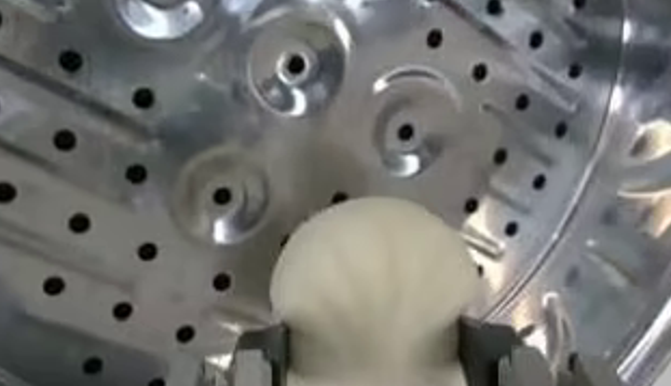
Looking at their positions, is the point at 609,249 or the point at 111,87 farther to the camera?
the point at 609,249

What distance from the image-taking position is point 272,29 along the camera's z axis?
9.19 inches

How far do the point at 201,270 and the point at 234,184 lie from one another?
3.3 centimetres

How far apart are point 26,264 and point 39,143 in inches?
1.57

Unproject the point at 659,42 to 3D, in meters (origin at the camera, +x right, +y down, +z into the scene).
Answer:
(0.124, -0.058, 0.270)

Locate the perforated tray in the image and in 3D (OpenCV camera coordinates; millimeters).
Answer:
(80,26), at (-76, -50, 212)

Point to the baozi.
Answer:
(372,300)

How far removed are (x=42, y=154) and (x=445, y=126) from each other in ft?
0.463

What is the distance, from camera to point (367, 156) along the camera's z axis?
0.851 ft

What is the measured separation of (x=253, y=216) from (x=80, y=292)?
62 mm

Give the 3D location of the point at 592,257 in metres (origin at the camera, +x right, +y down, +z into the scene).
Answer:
(0.103, 0.026, 0.285)

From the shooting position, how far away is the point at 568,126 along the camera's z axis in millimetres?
285

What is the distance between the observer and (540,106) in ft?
0.919

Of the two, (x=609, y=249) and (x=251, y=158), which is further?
(x=609, y=249)

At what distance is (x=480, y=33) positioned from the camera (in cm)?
26.3

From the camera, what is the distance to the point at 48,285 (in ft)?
0.777

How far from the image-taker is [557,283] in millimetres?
290

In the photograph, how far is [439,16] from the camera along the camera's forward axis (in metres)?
0.255

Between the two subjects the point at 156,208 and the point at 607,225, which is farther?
the point at 607,225
